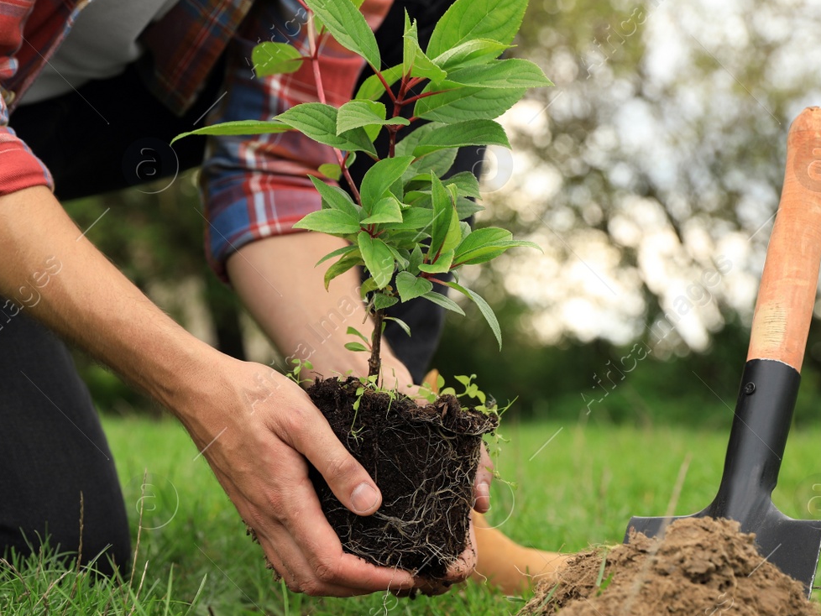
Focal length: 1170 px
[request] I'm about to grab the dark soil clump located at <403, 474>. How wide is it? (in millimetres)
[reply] 115
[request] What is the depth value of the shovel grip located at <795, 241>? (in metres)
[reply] 0.720
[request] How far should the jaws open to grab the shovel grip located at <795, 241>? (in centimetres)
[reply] 3.0
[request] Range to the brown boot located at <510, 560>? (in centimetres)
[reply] 90.9
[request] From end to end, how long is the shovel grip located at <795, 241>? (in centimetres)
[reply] 15.8
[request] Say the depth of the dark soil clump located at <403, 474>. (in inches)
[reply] 27.8
